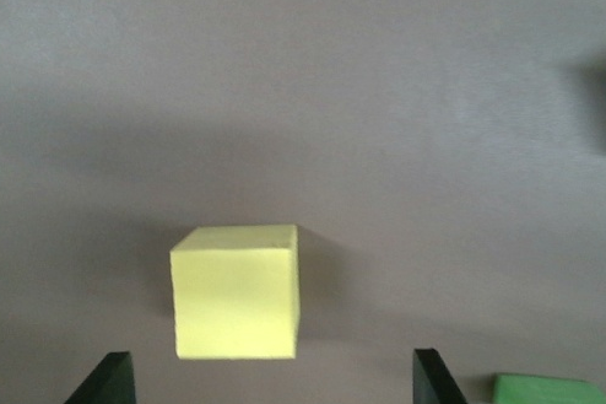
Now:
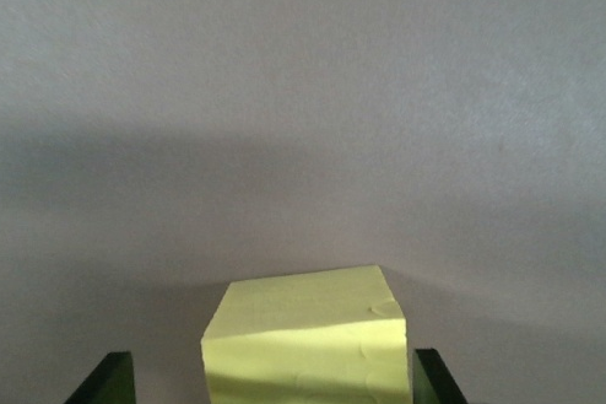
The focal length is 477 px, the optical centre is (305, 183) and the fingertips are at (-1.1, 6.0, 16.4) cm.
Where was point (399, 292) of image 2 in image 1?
[307, 243]
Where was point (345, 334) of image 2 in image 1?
[255, 255]
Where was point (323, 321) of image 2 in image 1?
[244, 247]
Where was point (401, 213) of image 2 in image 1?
[315, 190]
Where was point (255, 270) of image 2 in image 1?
[215, 221]
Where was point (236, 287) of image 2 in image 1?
[199, 230]
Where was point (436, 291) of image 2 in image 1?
[333, 246]
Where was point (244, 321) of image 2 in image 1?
[199, 244]
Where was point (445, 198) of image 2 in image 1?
[344, 183]
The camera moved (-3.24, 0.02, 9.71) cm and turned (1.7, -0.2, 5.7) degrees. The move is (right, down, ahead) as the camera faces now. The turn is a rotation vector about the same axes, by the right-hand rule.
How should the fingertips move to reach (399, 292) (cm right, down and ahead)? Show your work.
Match in image 1: (307, 243)
Lens distortion: small
With the camera's turn undone = (307, 243) rotated by (-1.7, 0.2, -5.7) degrees = (315, 257)
Shift in x = 315 - 399 = -84 px
Pixels from centre = 315 - 305 = 10 px
Depth = (focal length * move right - pixels from centre * move ahead) / shift = (477 * (-3.24) - 10 * 9.71) / (-84) = (-1545.48 - 97.1) / (-84) = -1642.58 / (-84) = 19.6 cm
Right of the camera = (x - centre x) * depth / focal length = (399 - 305) * 19.6 / 477 = 3.9 cm
Down from the camera = (y - centre y) * depth / focal length = (292 - 183) * 19.6 / 477 = 4.5 cm
Offset = (right, down, depth) - fingertips = (3.9, 4.5, 19.6) - (-1.1, 6.0, 16.4) = (5.0, -1.5, 3.2) cm
Between the fingers? no
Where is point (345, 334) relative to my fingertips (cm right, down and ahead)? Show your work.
Match in image 1: (255, 255)
Lens distortion: small
With the camera's turn undone = (255, 255) rotated by (-1.7, 0.2, -5.7) degrees = (265, 274)
Shift in x = 265 - 345 = -80 px
Pixels from centre = 265 - 305 = -40 px
Depth = (focal length * move right - pixels from centre * move ahead) / shift = (477 * (-3.24) - (-40) * 9.71) / (-80) = (-1545.48 - (-388.4)) / (-80) = -1157.08 / (-80) = 14.5 cm
Right of the camera = (x - centre x) * depth / focal length = (345 - 305) * 14.5 / 477 = 1.2 cm
Down from the camera = (y - centre y) * depth / focal length = (334 - 183) * 14.5 / 477 = 4.6 cm
Offset = (right, down, depth) - fingertips = (1.2, 4.6, 14.5) - (-1.1, 6.0, 16.4) = (2.3, -1.4, -1.9) cm
Between the fingers? maybe
